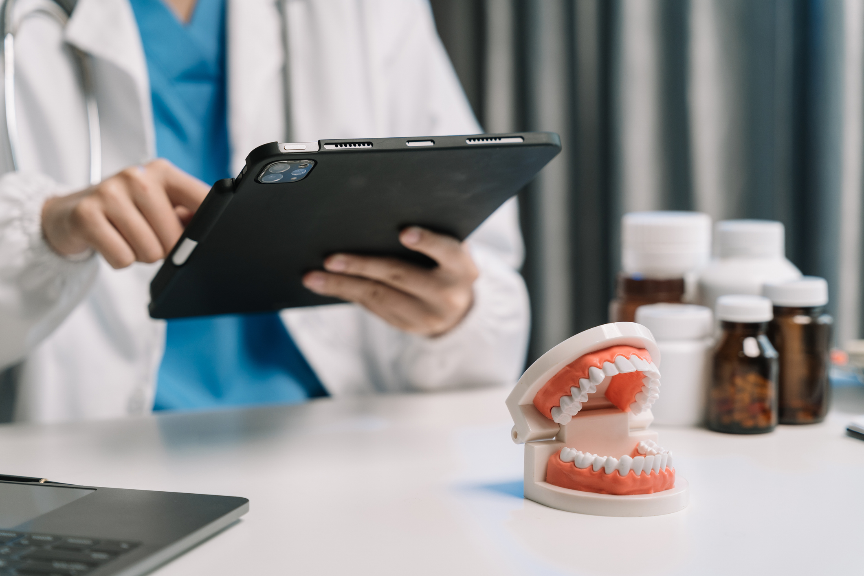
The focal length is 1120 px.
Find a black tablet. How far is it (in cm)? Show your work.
Location: (336, 212)
Endpoints: (153, 281), (557, 135)
Size in pixels = sqrt((557 - 153)**2 + (281 - 135)**2) = 430 px
Physical size ~ 23.7 cm
Distance = focal length * physical size / size in pixels = 1120 * 23.7 / 430 = 61.7 cm
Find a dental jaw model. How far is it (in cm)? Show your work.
Location: (595, 426)
Endpoints: (580, 333), (612, 514)
Size in pixels = sqrt((612 - 580)**2 + (514 - 333)**2) = 184 px
Physical size ~ 9.2 cm
Distance = focal length * physical size / size in pixels = 1120 * 9.2 / 184 = 56.0 cm
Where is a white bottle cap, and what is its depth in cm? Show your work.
Location: (665, 242)
Endpoints: (621, 247), (710, 238)
Size in pixels = sqrt((710 - 621)**2 + (247 - 238)**2) = 89 px
Physical size ~ 6.1 cm
Distance = focal length * physical size / size in pixels = 1120 * 6.1 / 89 = 76.8 cm
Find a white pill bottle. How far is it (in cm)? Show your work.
Location: (681, 359)
Endpoints: (677, 304), (685, 425)
Size in pixels = sqrt((685 - 677)**2 + (425 - 304)**2) = 121 px
Physical size ~ 7.5 cm
Distance = focal length * physical size / size in pixels = 1120 * 7.5 / 121 = 69.4 cm
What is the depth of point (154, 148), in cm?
90.3
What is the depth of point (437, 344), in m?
0.846
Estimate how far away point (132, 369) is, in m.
0.903
